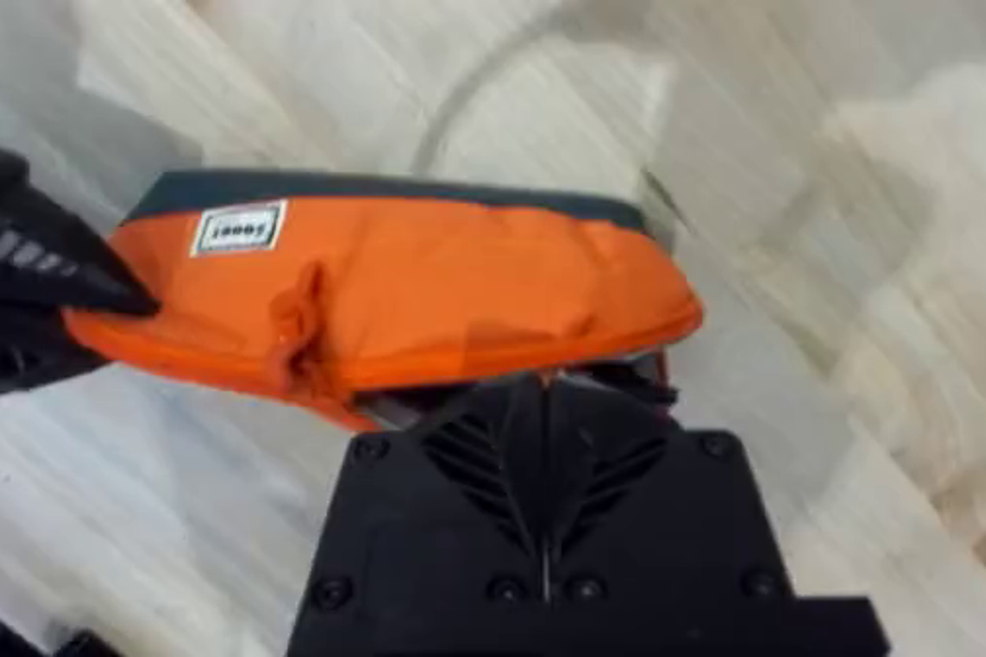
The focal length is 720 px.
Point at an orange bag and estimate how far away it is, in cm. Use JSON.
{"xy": [345, 286], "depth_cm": 24.4}
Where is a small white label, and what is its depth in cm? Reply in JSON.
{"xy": [241, 227], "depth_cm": 26.7}
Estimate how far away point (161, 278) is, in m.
0.27
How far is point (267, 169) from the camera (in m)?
0.30
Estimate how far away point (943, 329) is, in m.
0.29
